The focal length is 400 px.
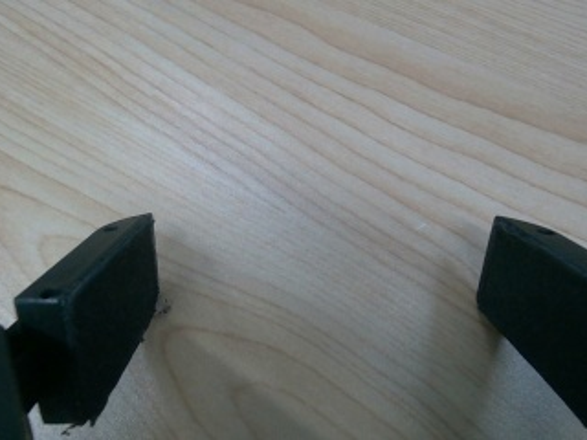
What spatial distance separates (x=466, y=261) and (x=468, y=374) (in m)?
0.029

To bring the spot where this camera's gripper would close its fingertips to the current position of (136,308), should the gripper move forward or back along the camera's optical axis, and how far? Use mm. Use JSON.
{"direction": "back", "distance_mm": 34}

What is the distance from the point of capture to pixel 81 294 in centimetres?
6.0

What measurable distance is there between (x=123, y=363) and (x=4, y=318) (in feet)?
0.157

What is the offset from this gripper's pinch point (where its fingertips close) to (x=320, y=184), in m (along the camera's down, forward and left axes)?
(-0.017, 0.005, -0.003)

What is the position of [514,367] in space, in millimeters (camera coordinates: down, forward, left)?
(35, 96, -52)

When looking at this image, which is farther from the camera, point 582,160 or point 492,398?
point 582,160

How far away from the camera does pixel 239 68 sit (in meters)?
0.139

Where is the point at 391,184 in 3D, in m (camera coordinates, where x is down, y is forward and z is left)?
(-0.010, 0.118, -0.029)

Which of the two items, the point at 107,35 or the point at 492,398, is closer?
the point at 492,398

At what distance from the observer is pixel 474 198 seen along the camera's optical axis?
117mm

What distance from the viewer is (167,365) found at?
0.093 metres

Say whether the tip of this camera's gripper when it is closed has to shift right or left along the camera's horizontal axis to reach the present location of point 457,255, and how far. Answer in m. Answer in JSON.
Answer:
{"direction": "right", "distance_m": 0.039}

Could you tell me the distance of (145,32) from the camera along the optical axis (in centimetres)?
14.7

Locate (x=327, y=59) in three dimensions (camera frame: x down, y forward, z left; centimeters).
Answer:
(-5.7, 14.2, -1.2)

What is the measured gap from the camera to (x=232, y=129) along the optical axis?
0.414ft

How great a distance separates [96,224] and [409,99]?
10.6 cm

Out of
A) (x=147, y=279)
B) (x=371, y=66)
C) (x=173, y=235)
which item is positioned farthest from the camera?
(x=371, y=66)

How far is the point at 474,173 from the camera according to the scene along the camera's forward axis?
12.1 centimetres

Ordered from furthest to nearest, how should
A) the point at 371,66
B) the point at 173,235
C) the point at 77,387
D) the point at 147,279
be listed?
1. the point at 371,66
2. the point at 173,235
3. the point at 147,279
4. the point at 77,387

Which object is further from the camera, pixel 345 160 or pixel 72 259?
pixel 345 160

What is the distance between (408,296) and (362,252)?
0.053ft

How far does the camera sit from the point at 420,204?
115mm

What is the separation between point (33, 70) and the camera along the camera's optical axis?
13.7 cm

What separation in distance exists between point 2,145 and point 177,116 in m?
0.055

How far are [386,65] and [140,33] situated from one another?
91 millimetres

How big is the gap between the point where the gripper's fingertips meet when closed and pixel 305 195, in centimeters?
1.4
